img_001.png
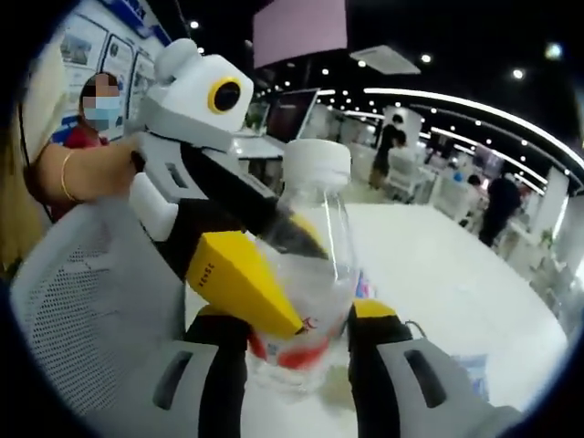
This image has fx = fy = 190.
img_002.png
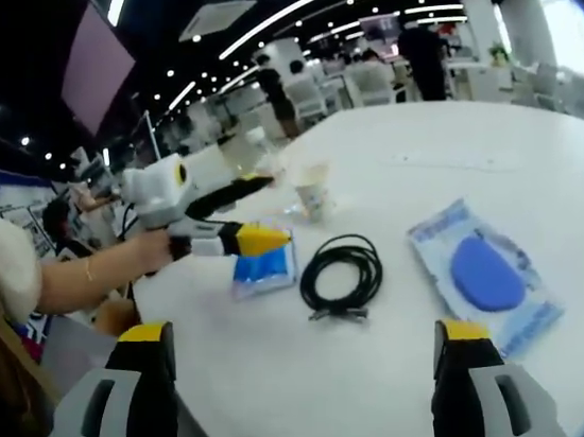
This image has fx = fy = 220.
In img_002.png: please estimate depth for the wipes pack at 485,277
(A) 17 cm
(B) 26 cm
(A) 17 cm
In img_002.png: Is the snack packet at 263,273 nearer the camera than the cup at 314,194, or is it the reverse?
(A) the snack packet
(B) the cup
(A) the snack packet
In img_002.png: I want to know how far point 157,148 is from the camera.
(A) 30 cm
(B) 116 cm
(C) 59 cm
(C) 59 cm
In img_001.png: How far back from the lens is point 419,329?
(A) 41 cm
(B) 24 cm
(B) 24 cm
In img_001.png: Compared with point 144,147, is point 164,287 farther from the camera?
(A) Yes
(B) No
(A) Yes
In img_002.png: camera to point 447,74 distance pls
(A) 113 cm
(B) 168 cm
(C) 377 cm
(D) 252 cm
(B) 168 cm
